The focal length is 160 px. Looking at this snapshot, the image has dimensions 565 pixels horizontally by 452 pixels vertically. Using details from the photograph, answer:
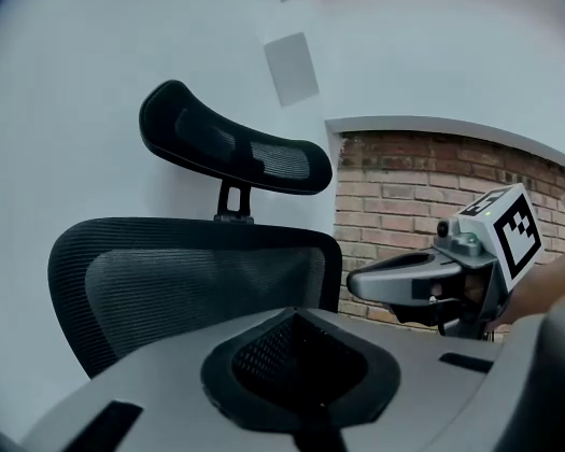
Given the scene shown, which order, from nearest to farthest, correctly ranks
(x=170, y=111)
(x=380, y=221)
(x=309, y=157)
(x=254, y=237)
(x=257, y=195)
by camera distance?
(x=170, y=111) < (x=254, y=237) < (x=309, y=157) < (x=257, y=195) < (x=380, y=221)

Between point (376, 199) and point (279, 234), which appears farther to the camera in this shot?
point (376, 199)

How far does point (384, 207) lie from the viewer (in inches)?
21.09

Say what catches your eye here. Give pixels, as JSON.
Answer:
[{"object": "square wall plate", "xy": [291, 66]}]

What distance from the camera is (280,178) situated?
31.2 centimetres

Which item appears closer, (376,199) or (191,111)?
(191,111)

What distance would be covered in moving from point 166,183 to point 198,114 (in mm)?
140

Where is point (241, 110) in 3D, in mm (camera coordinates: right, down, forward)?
(-112, -308, 376)

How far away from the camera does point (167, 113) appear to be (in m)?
0.167

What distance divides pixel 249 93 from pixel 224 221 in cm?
38.4

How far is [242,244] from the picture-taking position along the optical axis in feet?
0.941

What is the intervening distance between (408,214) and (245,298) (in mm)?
590

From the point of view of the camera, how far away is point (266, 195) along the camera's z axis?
0.481m

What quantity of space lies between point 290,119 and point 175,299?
2.029ft

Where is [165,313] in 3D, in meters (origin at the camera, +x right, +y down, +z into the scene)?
(-0.169, 0.124, 0.190)

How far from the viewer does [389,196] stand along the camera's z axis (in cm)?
52.9

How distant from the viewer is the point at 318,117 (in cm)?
50.4

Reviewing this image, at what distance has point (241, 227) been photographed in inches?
10.98
